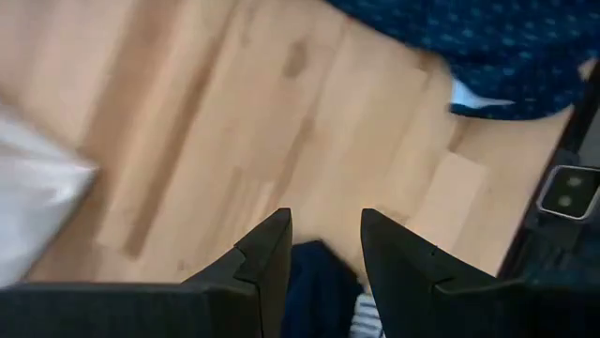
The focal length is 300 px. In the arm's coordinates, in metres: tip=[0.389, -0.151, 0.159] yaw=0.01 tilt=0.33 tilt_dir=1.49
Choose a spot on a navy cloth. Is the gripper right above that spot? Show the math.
Navy cloth: at (323, 287)
Going straight down, the gripper lands at: (309, 188)
Gap right in the image ≈ 0.009 m
Gap up in the image ≈ -0.078 m
Image right, in the arm's axes = (cos(yaw), sin(yaw)) = (cos(0.01), sin(0.01)) = (1.000, 0.010)
Image up, in the arm's axes = (-sin(yaw), cos(yaw)) = (-0.010, 1.000)
Move = gap right × image right + gap up × image up = 0.009 × (1.000, 0.010) + (-0.078) × (-0.010, 1.000) = (0.010, -0.078) m
Target = tip + move = (0.389, -0.151) + (0.010, -0.078) = (0.399, -0.229) m
Distance to move = √(0.010² + (-0.078)²) = 0.079 m
Lined up (within 0.02 m)? 0.079 ≥ 0.02, so no
